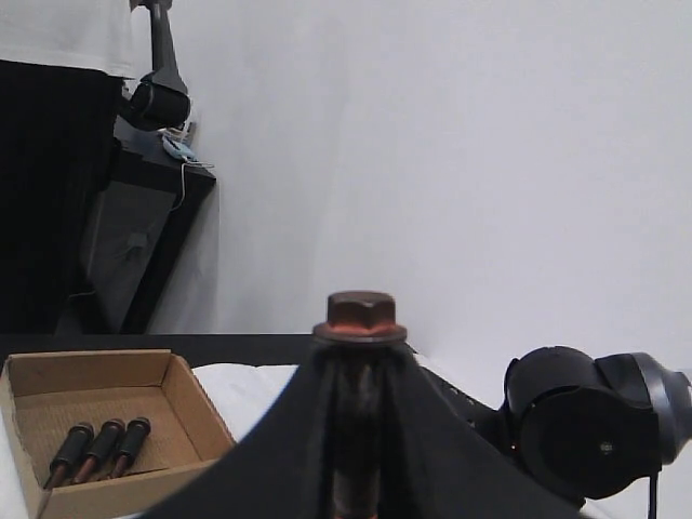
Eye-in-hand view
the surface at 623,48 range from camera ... 70 cm
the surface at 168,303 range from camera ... 160 cm
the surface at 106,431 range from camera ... 45 cm
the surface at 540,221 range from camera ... 77 cm
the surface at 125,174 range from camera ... 130 cm
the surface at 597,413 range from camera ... 27 cm
